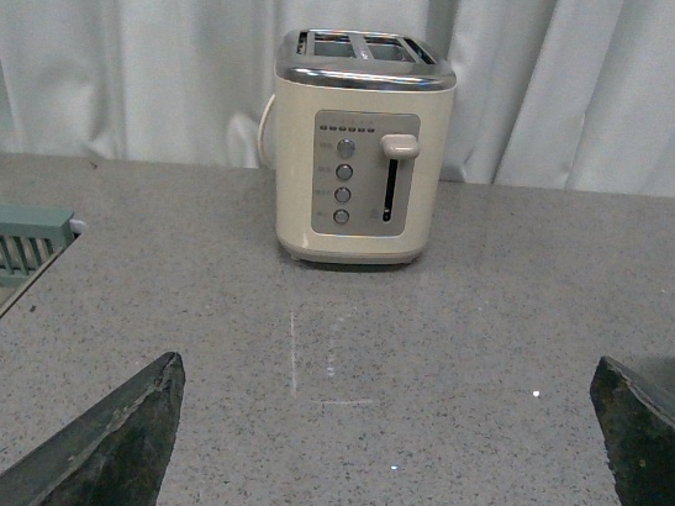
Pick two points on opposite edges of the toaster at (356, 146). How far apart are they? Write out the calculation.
Actual size ≈ 14.5 cm
Opposite edges: (275, 144), (443, 150)
Apparent size = √((443 − 275)² + (150 − 144)²) = 168 px
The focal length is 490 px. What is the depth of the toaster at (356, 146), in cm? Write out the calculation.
Depth = focal length × actual size / apparent size = 490 × 14.5 / 168 = 42.3 cm
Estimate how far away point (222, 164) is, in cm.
71.6
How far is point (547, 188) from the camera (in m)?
0.714
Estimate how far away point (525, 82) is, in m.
0.623
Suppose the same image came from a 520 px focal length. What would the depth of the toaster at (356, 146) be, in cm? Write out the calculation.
Depth = focal length × actual size / apparent size = 520 × 14.5 / 168 = 44.9 cm
